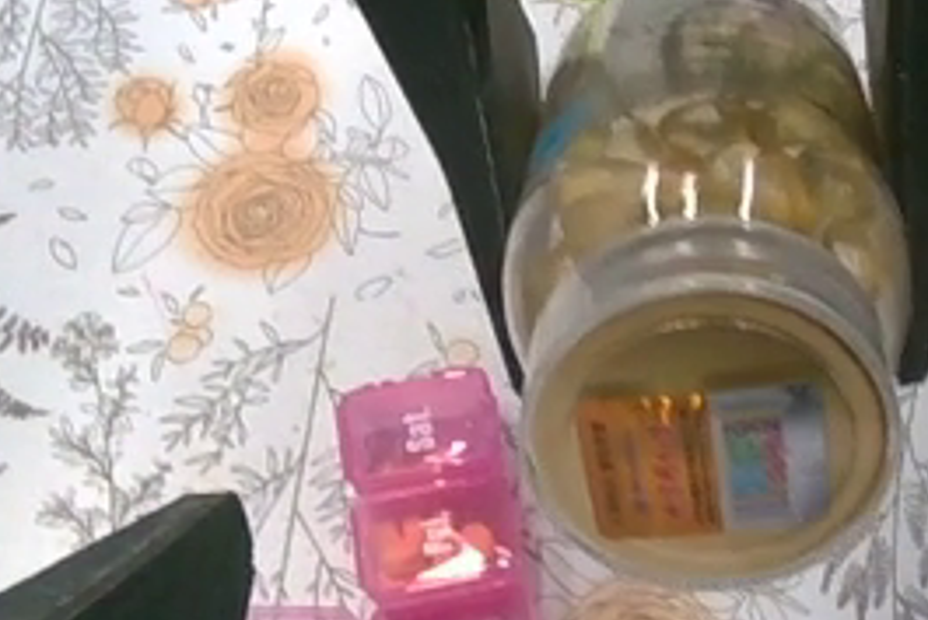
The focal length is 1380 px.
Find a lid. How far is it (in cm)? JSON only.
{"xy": [712, 380], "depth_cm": 13.7}
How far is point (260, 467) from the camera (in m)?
0.36
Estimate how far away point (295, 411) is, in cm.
37.0
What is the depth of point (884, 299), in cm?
15.8
